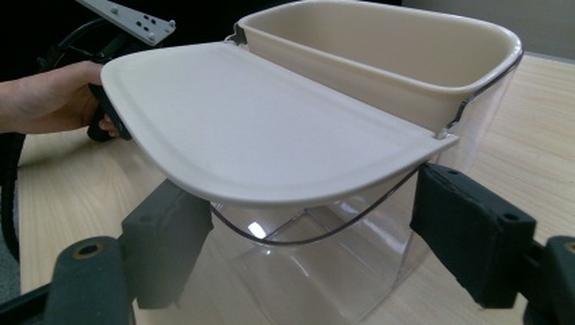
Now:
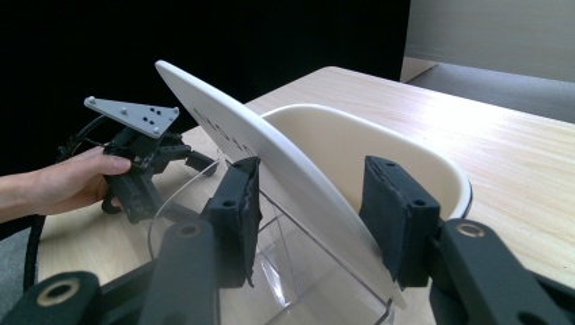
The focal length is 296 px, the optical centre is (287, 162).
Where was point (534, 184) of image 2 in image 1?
[541, 115]
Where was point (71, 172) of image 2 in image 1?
[53, 79]
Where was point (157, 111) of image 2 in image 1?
[152, 20]
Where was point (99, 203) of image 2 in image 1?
[85, 129]
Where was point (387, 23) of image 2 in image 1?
out of view
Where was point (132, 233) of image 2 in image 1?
[121, 160]
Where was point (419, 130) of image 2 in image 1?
hidden
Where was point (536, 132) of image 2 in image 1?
[541, 72]
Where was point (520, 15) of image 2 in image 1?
out of view
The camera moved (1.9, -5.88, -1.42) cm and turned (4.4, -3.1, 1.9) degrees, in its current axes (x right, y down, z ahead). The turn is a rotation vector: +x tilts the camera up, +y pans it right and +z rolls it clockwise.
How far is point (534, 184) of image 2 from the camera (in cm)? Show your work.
In image 1: (541, 115)
Lens distortion: small
Corrected for the turn = (541, 115) rotated by (-4.4, 3.1, -1.9) degrees = (566, 127)
Shift in y = 127 - 184 = -57 px
Pixels from centre = 127 - 162 = -35 px
Depth = (focal length * move down - pixels from centre * move ahead) / shift = (296 * (-5.88) - (-35) * (-1.42)) / (-57) = (-1740.48 - 49.7) / (-57) = -1790.18 / (-57) = 31.4 cm
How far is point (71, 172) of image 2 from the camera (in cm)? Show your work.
In image 1: (53, 79)
Lens distortion: small
Corrected for the turn = (53, 79) rotated by (-4.4, 3.1, -1.9) degrees = (80, 113)
Shift in y = 113 - 172 = -59 px
Pixels from centre = 113 - 162 = -49 px
Depth = (focal length * move down - pixels from centre * move ahead) / shift = (296 * (-5.88) - (-49) * (-1.42)) / (-59) = (-1740.48 - 69.58) / (-59) = -1810.06 / (-59) = 30.7 cm
